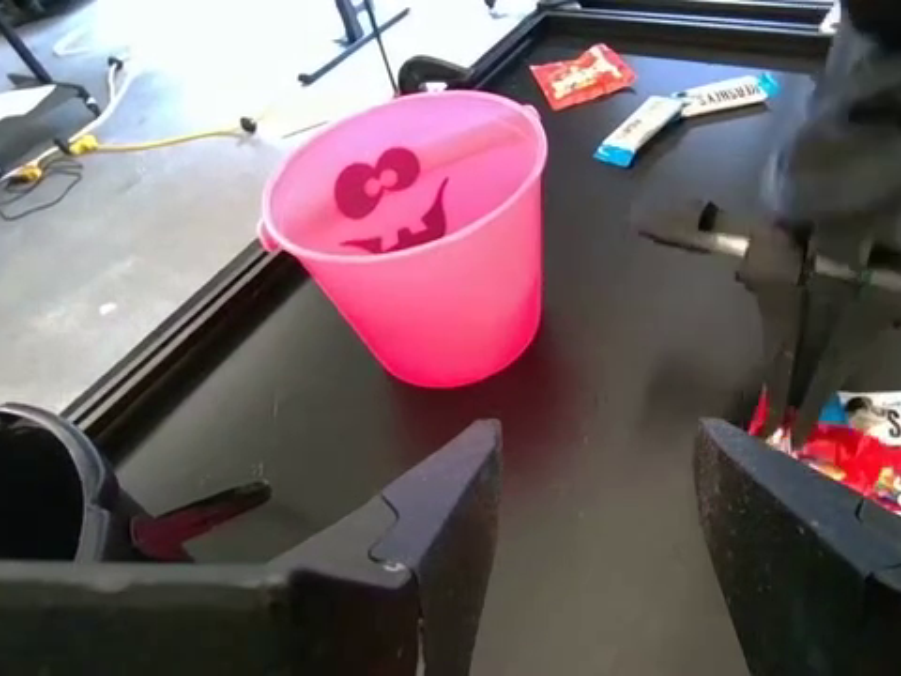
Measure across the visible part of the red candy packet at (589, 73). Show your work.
True size ≈ 8.1 cm
Edge pixels: (542, 89), (624, 62)
Size in pixels = √((624 − 542)² + (89 − 62)²) = 86 px
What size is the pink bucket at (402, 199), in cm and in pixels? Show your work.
True size ≈ 13.6 cm
Edge pixels: (259, 232), (539, 242)
Size in pixels = √((539 − 259)² + (242 − 232)²) = 280 px
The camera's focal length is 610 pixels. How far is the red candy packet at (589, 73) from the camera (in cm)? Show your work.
Depth = focal length × true size / size in pixels = 610 × 8.1 / 86 = 57.5 cm
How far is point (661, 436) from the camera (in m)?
0.314
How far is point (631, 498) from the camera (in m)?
0.295
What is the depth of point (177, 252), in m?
1.993
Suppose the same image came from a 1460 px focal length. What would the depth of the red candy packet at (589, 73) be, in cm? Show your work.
Depth = focal length × true size / size in pixels = 1460 × 8.1 / 86 = 137.5 cm
